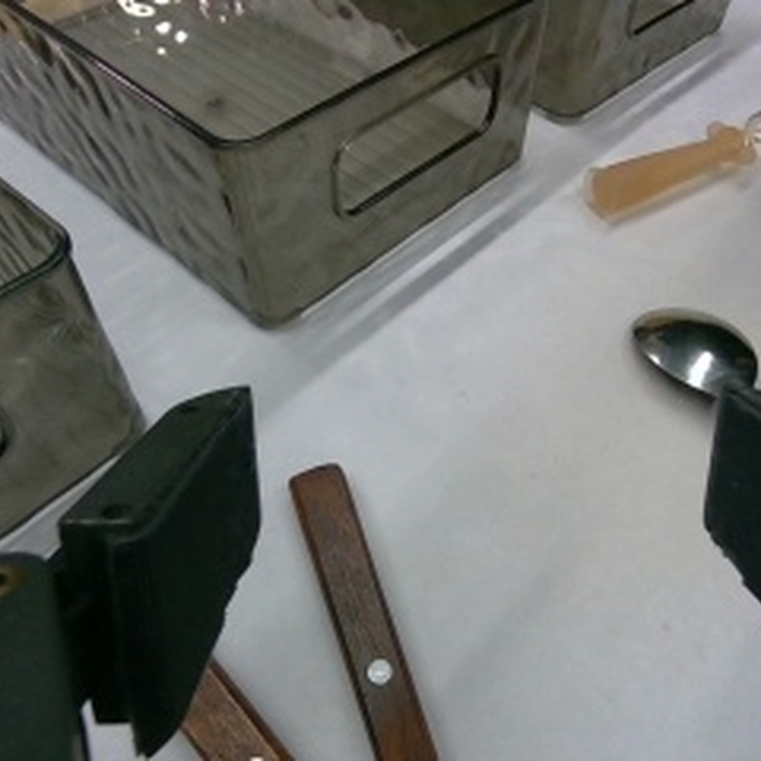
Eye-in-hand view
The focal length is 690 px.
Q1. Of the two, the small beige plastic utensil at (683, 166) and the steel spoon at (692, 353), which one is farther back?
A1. small beige plastic utensil

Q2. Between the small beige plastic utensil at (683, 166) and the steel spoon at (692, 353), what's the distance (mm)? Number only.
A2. 101

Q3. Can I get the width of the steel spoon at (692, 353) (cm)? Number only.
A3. 4.3

